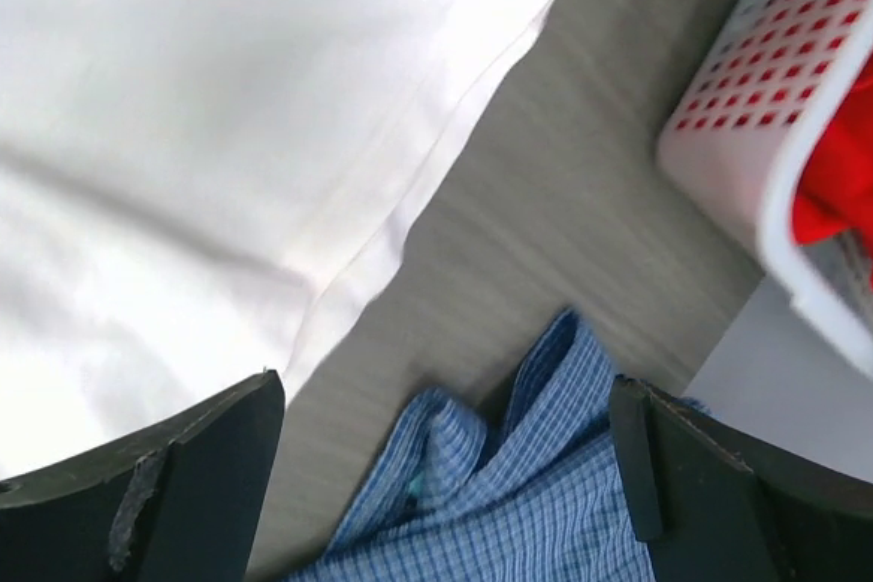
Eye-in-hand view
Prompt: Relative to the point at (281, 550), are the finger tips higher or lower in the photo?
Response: Higher

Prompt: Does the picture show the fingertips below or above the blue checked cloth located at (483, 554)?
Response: Above

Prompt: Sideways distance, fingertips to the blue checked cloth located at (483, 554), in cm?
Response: Right by 1.6 cm

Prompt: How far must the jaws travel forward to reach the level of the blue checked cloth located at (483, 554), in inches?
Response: 0.7 in

